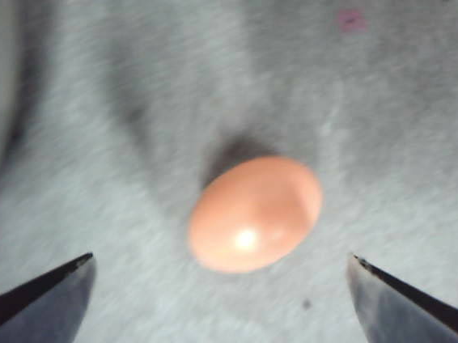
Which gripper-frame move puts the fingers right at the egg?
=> Right 0.010 m / up 0.016 m / forward 0.023 m
